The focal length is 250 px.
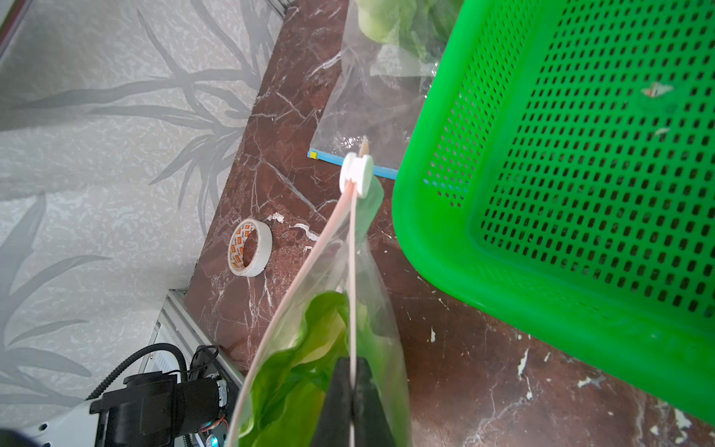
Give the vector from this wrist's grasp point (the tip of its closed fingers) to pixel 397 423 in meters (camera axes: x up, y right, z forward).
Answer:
(-0.091, 0.037, 0.097)

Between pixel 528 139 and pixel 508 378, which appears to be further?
pixel 528 139

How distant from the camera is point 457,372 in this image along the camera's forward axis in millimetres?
231

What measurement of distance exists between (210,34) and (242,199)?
14.37 inches

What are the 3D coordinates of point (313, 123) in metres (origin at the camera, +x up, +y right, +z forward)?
(0.168, -0.063, 0.443)

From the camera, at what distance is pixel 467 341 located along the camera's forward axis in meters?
0.232

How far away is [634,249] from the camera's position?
0.186m

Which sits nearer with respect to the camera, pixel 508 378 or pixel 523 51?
pixel 508 378

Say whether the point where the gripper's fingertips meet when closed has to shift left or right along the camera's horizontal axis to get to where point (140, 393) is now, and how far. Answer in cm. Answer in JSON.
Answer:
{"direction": "left", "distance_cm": 25.1}

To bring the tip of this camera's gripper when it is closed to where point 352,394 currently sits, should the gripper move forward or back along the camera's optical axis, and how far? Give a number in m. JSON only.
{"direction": "back", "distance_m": 0.020}

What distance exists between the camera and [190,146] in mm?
579

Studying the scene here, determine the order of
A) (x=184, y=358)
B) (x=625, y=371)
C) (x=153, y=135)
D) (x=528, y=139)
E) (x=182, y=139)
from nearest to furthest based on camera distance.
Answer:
(x=625, y=371) < (x=528, y=139) < (x=184, y=358) < (x=153, y=135) < (x=182, y=139)

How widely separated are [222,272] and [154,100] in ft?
1.173

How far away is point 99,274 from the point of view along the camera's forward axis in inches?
20.03

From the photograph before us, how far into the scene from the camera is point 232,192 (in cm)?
54.7

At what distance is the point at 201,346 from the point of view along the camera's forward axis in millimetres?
456

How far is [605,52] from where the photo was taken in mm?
219

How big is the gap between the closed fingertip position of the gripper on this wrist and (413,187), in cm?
13.7

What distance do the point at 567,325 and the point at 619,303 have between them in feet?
0.325

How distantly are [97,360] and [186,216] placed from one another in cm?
33.1

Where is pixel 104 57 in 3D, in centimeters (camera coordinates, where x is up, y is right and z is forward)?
(28.2, -44.0, 45.1)

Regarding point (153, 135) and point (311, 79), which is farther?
point (153, 135)

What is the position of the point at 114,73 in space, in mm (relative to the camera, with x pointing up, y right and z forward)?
(262, -435, 464)

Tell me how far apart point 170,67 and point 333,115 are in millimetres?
395

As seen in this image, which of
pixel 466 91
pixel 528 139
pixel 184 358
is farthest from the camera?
pixel 184 358

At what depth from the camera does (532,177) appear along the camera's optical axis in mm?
228

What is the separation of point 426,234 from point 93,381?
0.763m
